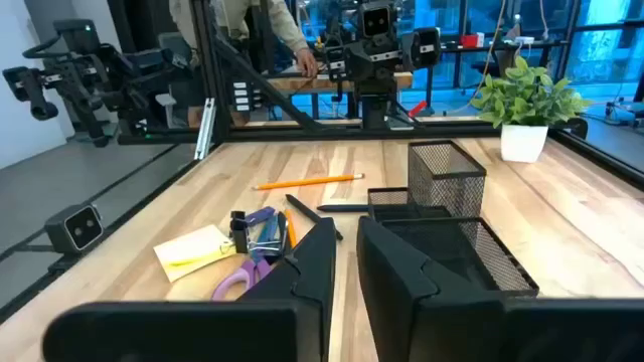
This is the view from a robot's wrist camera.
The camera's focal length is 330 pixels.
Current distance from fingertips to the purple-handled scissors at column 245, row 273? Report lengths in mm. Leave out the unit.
275

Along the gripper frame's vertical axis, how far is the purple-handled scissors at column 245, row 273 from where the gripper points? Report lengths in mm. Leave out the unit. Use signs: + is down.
163

